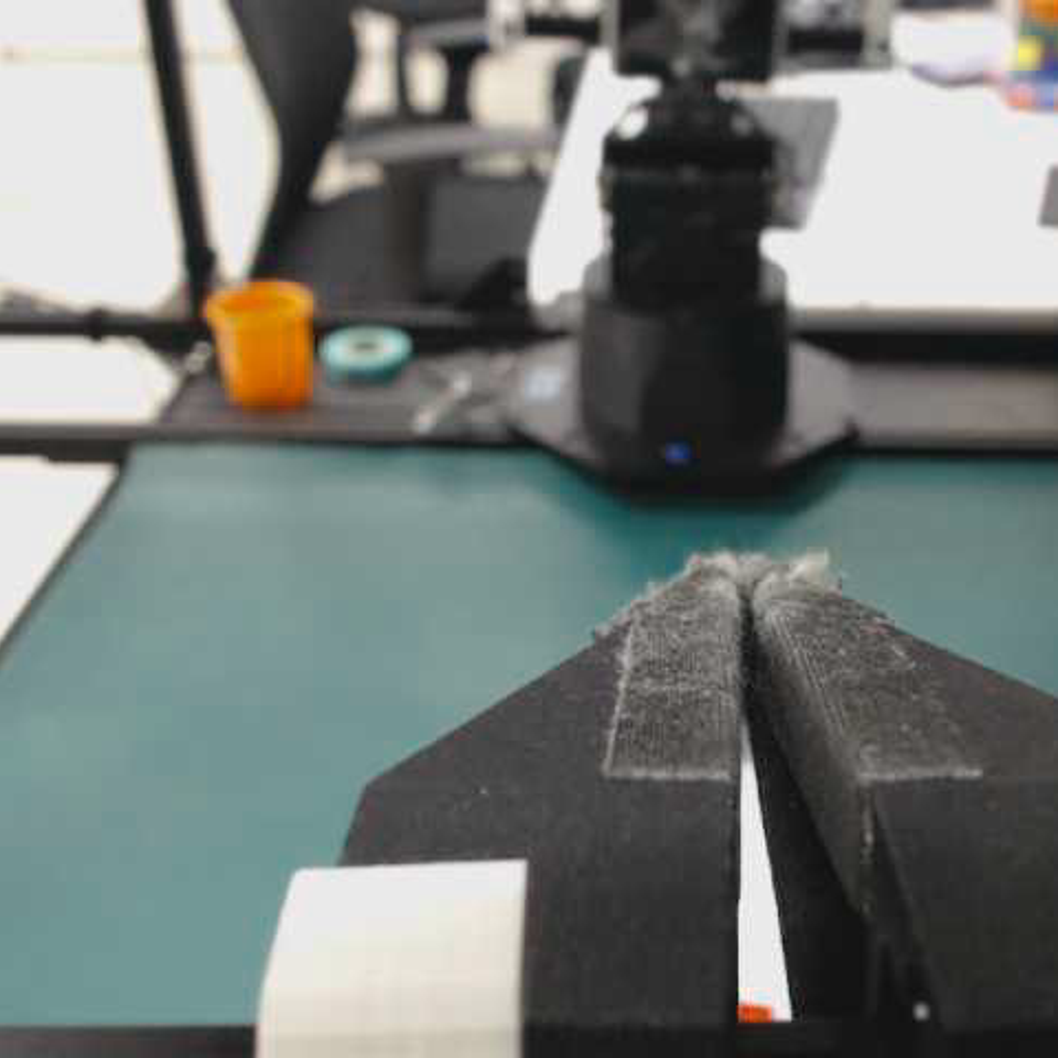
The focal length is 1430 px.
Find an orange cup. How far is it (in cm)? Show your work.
Position in the image: (261, 320)
Opposite edges: (258, 281), (258, 408)
Size in the image = 408 - 281 = 127 px
Real size ≈ 7.5 cm
Distance = focal length × real size / size in the image = 1430 × 7.5 / 127 = 84.4 cm
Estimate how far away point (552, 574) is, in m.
0.69
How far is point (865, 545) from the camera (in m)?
0.71
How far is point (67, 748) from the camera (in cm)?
57.2
